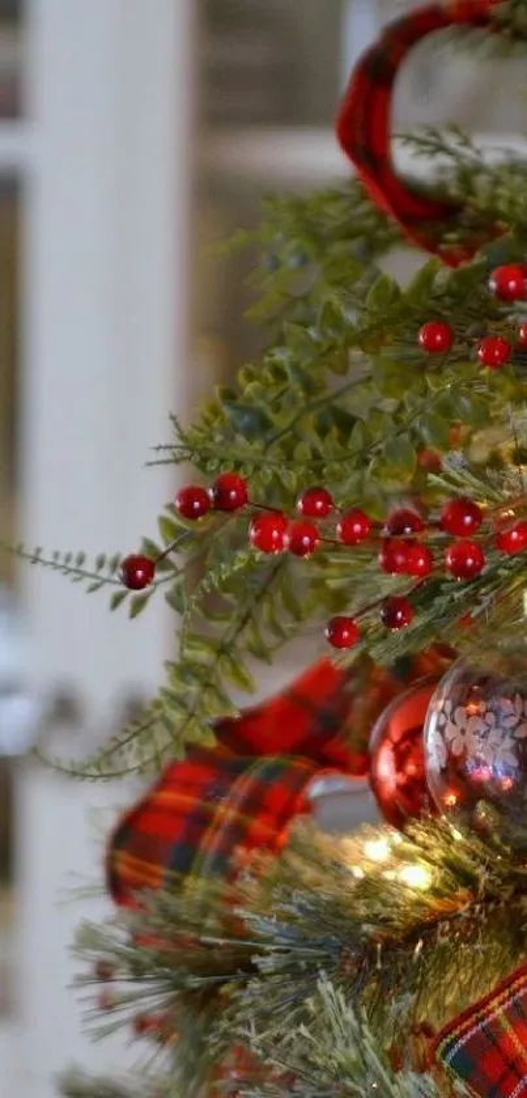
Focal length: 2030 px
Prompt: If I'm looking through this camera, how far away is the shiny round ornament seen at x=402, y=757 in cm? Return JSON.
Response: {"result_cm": 80.4}

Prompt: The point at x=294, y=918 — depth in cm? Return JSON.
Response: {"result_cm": 77.7}

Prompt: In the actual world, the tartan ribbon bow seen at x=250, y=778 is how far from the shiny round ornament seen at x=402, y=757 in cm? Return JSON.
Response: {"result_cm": 11.0}

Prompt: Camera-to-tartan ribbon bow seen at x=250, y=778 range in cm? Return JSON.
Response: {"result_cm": 89.3}

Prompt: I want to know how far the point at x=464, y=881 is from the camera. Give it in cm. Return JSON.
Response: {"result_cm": 76.9}

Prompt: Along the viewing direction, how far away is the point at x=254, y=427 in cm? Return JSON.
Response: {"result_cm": 78.6}

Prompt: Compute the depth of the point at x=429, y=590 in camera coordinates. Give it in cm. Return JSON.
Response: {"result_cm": 76.6}

